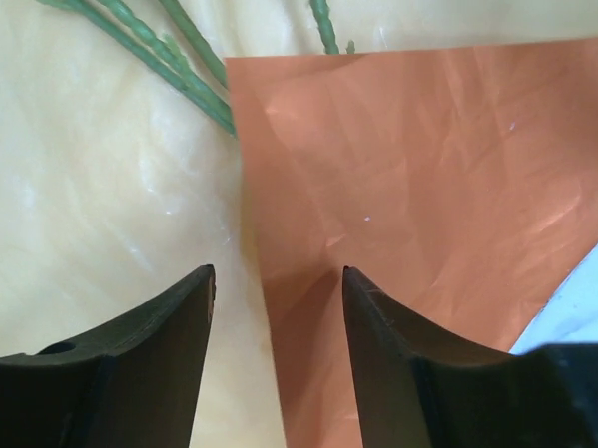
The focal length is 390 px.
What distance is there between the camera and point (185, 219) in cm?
18.9

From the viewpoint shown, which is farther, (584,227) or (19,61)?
(584,227)

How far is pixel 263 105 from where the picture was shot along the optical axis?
0.171 meters

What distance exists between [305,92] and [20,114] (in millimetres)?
129

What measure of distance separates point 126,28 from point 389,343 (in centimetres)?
16.6

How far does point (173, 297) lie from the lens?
0.358 ft

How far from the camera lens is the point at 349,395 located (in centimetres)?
21.3

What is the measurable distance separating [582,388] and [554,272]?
202mm

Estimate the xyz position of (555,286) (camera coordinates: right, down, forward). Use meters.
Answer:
(0.134, 0.033, 0.204)

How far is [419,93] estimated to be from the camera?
0.573 ft

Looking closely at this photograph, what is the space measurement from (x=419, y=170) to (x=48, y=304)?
198 mm

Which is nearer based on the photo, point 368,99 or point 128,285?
point 368,99

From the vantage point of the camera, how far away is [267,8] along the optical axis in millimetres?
165

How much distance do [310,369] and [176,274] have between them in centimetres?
8.7

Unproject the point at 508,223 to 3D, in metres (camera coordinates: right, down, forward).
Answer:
(0.104, 0.000, 0.194)

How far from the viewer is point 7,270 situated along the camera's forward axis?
0.192 metres

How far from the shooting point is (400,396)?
0.233 ft

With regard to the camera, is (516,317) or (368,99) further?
(516,317)

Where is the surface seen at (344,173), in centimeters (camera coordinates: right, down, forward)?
(2.1, -2.3, 17.9)

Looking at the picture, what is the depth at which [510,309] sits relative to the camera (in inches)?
8.15

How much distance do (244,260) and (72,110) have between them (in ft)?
0.343
